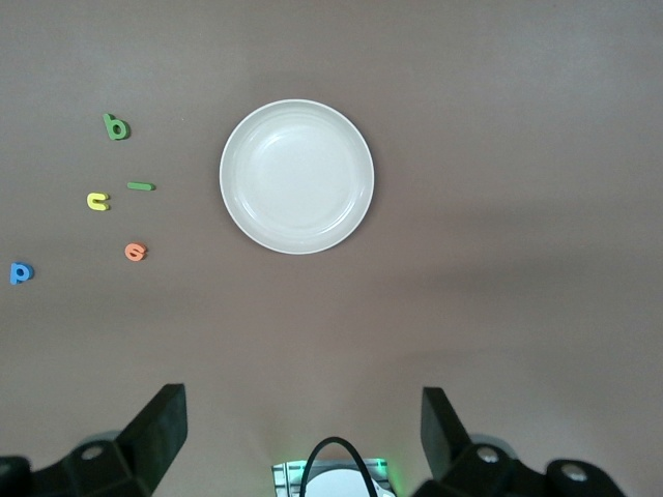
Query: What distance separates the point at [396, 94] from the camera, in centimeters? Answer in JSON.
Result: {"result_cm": 51.0}
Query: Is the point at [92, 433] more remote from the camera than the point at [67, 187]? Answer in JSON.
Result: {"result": true}
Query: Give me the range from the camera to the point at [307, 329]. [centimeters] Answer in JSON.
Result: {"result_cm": 60.5}
